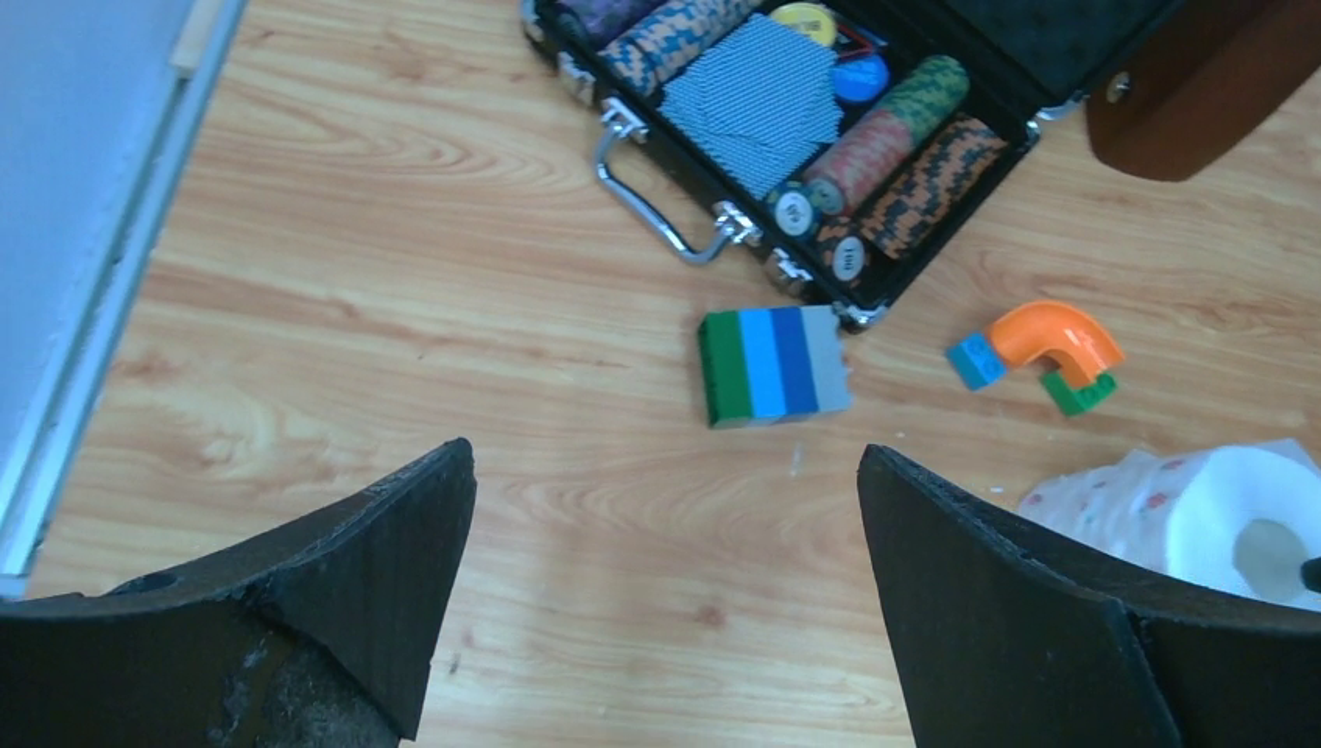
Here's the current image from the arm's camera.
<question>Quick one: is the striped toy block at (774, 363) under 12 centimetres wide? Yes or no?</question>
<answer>yes</answer>
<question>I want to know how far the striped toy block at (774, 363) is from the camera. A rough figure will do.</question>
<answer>0.39 metres</answer>
